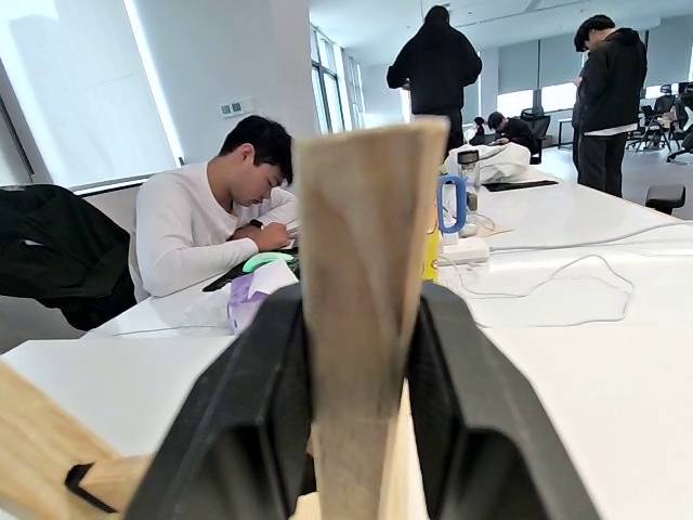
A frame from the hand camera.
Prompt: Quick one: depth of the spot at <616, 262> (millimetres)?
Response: From the lens, the spot at <616, 262> is about 574 millimetres away.

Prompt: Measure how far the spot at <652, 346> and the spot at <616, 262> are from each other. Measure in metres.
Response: From the spot at <652, 346> to the spot at <616, 262> it is 0.261 metres.

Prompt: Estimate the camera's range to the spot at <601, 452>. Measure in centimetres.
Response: The z-distance from the camera to the spot at <601, 452> is 26.5 centimetres.

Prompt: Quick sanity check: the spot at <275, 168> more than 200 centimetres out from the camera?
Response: no

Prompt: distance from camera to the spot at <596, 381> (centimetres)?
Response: The estimated depth of the spot at <596, 381> from the camera is 33.4 centimetres.

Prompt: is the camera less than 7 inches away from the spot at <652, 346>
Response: no

